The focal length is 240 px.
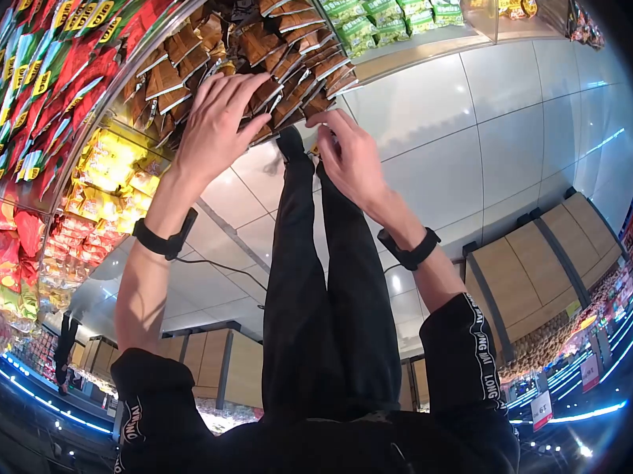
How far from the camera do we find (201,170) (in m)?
0.24

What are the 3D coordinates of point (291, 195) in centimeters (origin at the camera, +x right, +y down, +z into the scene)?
(-8.9, -15.1, 87.3)

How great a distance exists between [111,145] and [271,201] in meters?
0.98

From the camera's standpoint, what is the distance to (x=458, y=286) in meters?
0.31

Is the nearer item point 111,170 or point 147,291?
point 147,291

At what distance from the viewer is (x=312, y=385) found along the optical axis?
438mm

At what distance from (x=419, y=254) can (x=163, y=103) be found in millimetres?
412

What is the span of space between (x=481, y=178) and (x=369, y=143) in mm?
1292

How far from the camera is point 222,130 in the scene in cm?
23.2

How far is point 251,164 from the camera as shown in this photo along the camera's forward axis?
107.1 centimetres

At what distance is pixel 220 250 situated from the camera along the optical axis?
1.48 meters

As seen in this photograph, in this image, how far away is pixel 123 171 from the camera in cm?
31.5

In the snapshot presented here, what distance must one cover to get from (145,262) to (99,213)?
24.7cm

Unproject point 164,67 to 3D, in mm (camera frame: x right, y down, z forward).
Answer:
(-193, -227, 213)

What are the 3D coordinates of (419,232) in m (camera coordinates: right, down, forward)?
(0.141, -0.006, 0.310)

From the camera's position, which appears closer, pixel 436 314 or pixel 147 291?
pixel 147 291

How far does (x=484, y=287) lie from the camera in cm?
128.1

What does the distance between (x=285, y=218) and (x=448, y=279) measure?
1.875ft

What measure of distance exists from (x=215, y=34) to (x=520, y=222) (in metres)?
2.17

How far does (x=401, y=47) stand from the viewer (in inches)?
12.11
